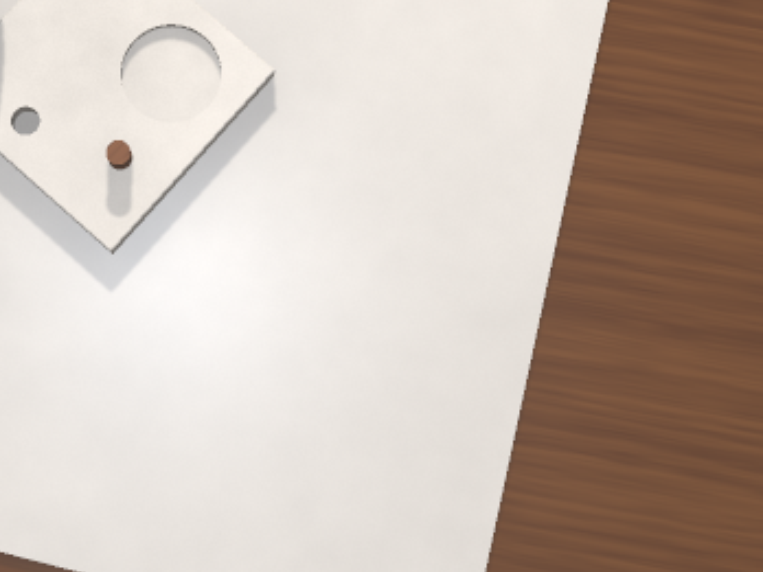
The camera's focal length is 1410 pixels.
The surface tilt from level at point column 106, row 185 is 0°.
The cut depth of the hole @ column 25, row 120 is 0.8 cm.
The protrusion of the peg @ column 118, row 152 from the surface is 1.1 cm.
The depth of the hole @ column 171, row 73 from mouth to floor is 0.3 cm.
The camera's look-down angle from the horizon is 82°.
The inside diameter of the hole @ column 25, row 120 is 1.1 cm.
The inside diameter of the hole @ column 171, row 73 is 3.7 cm.
